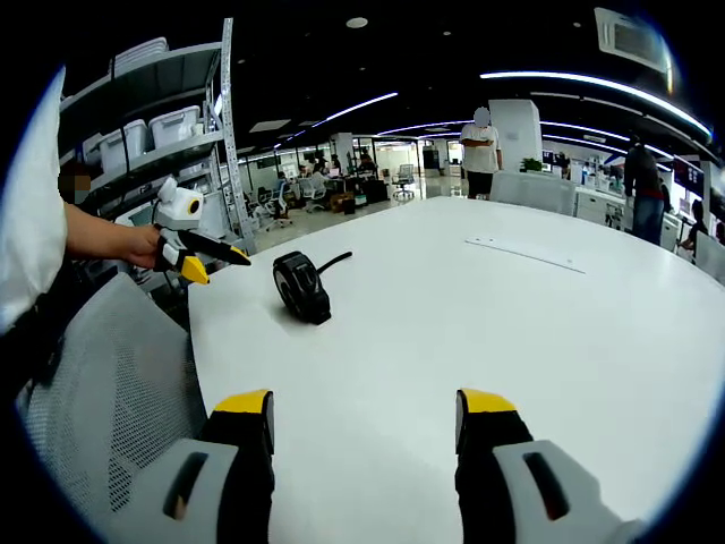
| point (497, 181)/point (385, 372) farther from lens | point (497, 181) |
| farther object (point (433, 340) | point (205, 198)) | point (205, 198) |
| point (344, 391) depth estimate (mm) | 210 |
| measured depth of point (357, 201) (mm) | 4767 |
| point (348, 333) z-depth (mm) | 289 |
